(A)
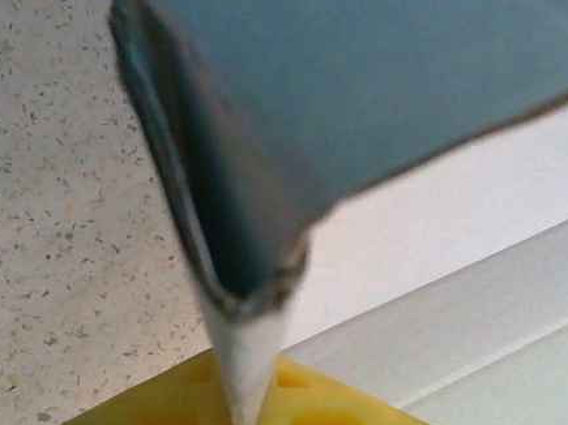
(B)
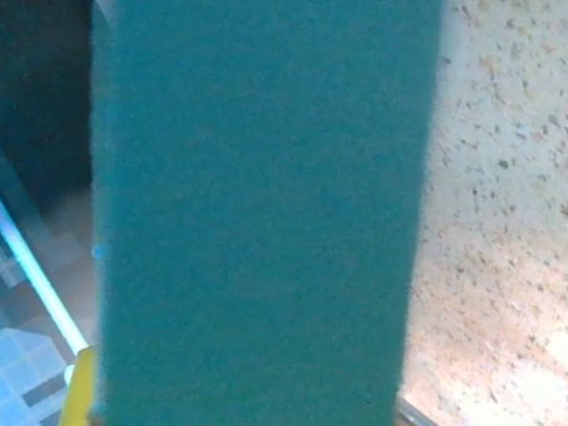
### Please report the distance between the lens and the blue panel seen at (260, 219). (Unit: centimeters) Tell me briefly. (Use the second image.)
The blue panel seen at (260, 219) sits about 5.2 cm away.

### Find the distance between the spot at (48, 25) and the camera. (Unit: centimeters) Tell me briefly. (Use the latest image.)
Depth: 71.0 cm.

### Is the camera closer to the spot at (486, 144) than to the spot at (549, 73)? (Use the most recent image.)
no

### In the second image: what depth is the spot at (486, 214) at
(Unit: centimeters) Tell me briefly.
The spot at (486, 214) sits about 22.7 cm away.

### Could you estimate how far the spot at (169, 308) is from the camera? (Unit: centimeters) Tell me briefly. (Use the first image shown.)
Roughly 22.3 cm from the viewpoint.

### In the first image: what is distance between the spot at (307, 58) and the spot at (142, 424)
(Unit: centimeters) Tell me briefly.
~5.3 cm

